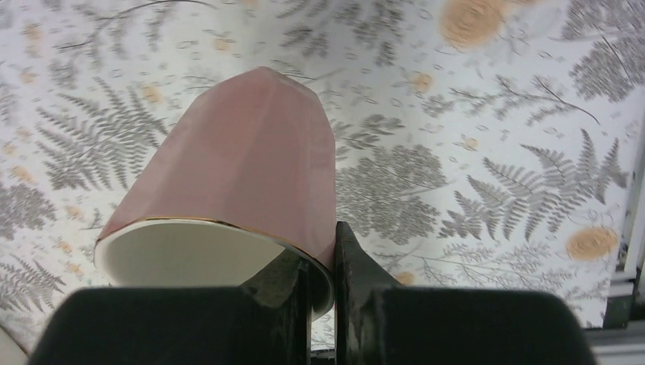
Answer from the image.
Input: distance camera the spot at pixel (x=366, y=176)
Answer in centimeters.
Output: ~29.1cm
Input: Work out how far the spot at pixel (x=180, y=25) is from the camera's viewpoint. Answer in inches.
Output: ~9.5in
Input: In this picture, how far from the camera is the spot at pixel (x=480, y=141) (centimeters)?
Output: ~26.4cm
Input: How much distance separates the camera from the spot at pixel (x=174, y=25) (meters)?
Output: ~0.242m
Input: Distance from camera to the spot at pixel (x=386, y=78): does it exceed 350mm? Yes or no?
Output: No
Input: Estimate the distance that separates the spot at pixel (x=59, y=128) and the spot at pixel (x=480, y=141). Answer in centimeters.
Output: ~37.0cm
